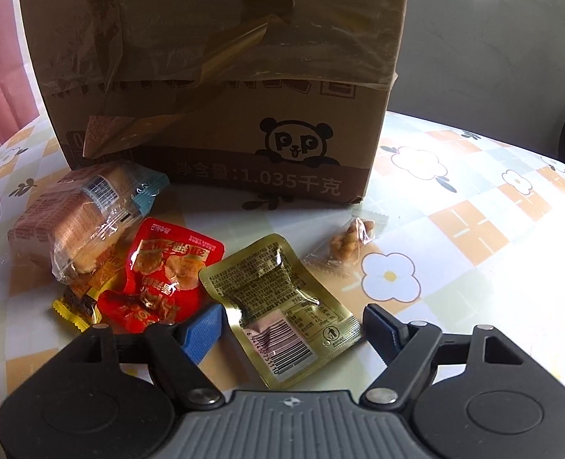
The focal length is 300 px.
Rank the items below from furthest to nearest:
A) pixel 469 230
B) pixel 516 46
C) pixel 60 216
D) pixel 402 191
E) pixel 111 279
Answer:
pixel 516 46 → pixel 402 191 → pixel 469 230 → pixel 111 279 → pixel 60 216

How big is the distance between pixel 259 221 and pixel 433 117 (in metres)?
1.459

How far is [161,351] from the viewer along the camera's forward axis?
7.4cm

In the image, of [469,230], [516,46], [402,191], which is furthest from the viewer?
[516,46]

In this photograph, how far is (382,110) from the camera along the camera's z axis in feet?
0.544

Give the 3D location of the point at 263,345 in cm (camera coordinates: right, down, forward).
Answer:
(-0.9, 5.6, 13.9)

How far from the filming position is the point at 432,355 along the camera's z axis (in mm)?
71

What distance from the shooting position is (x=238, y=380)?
0.137 meters

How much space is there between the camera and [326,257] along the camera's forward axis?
19.3cm

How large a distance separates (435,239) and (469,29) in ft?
4.467

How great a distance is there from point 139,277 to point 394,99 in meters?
1.461

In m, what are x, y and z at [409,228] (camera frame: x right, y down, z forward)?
(0.093, -0.001, 0.210)

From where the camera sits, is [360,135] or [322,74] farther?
[360,135]

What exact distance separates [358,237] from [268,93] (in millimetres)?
109

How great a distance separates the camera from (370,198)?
0.232 m

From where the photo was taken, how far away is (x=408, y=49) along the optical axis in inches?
43.28

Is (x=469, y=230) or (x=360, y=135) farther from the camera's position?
(x=469, y=230)

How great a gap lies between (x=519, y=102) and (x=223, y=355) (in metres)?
1.706

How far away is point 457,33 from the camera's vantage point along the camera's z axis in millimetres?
971

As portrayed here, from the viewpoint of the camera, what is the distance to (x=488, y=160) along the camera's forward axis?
283 millimetres

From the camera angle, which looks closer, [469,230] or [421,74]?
[469,230]

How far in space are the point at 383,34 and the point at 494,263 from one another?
175mm

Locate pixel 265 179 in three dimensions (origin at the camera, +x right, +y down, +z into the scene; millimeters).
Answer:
(-12, -37, 222)
